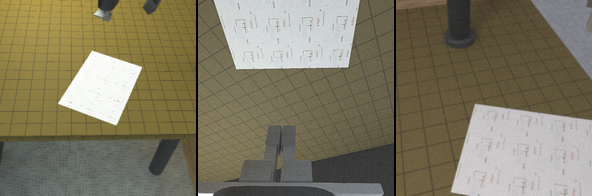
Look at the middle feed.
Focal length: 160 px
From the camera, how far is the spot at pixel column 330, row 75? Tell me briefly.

Roughly 43 cm.

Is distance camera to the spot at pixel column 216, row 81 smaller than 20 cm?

No.

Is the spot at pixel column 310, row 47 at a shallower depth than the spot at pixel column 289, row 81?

Yes.

